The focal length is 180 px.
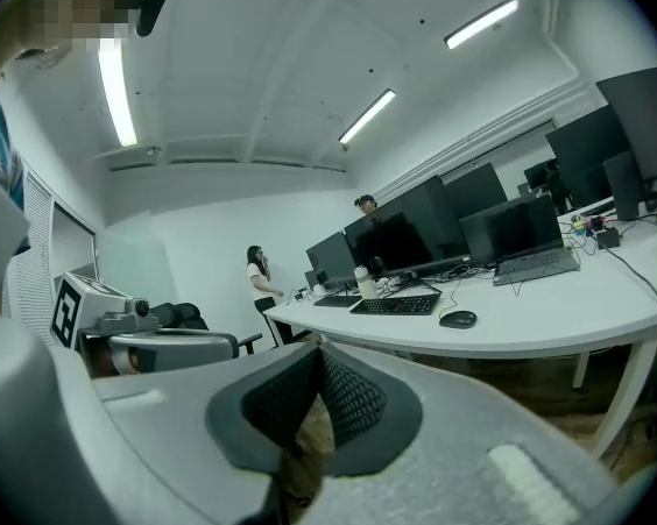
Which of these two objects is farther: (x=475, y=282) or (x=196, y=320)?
(x=196, y=320)

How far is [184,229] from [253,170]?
1655 millimetres

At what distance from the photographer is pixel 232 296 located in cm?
223.3

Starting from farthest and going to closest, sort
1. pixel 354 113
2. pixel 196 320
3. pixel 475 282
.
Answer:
pixel 354 113 > pixel 196 320 > pixel 475 282

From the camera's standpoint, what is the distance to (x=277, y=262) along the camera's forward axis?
2.735 metres

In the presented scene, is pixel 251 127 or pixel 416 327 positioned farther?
pixel 251 127

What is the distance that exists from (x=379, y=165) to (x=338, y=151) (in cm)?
101.2

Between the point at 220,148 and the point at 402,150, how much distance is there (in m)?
3.402

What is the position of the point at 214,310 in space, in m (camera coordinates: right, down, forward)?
(-1.514, 0.652, 2.058)

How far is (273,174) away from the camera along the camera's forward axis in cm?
309.9

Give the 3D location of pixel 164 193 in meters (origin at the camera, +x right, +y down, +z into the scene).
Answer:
(-2.463, -1.035, 1.934)

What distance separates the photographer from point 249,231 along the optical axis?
102.32 inches

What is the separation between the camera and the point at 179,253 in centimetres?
195.0

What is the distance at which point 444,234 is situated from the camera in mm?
649

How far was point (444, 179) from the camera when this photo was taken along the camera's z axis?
2855mm

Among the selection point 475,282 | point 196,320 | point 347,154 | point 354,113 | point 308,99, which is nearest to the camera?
point 475,282

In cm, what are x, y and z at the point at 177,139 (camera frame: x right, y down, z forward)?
(-181.4, -150.2, 142.7)

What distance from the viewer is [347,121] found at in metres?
2.790

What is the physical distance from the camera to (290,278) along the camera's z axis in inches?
109.96

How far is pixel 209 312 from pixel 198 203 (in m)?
1.651

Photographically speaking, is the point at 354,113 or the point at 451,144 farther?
the point at 354,113

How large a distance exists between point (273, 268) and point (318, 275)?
1330mm

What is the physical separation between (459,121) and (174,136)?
4.480m
